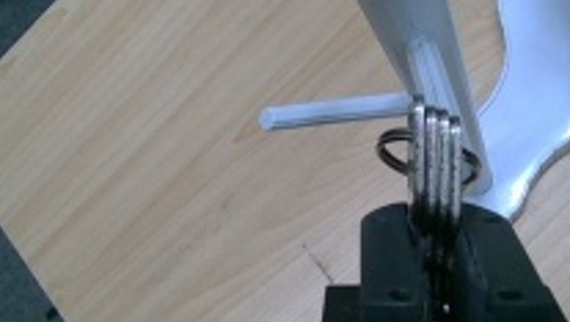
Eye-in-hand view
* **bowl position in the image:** no bowl visible
